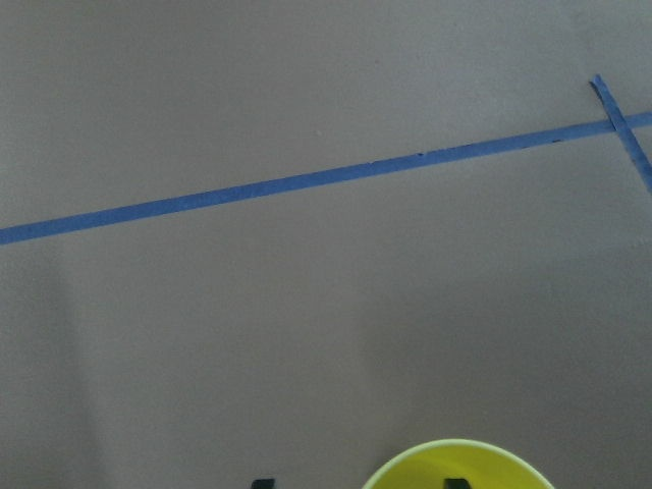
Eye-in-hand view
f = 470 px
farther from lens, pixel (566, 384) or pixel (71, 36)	Pixel (71, 36)
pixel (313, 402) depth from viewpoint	23.6 centimeters
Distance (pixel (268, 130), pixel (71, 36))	15.7 centimeters
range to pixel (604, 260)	27.0 centimeters
